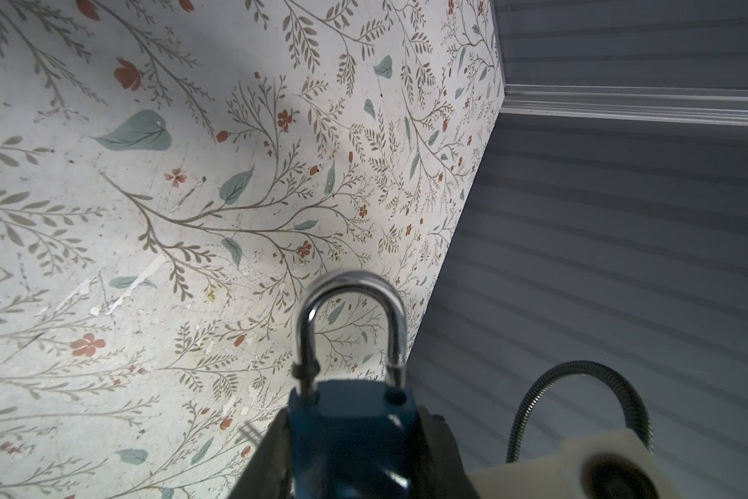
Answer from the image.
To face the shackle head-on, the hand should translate 0.01 m to the right and 0.05 m up.
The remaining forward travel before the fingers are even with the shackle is 0.01 m.
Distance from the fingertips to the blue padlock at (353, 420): 0.02 m.
